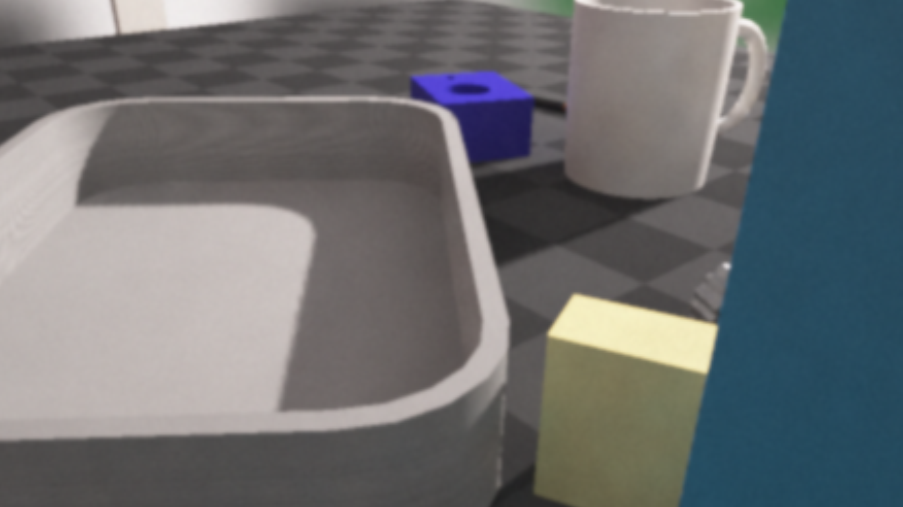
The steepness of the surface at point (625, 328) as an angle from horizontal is 0 deg.
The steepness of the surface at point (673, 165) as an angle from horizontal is 87 deg.
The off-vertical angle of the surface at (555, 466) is 0 deg.
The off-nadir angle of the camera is 64 deg.
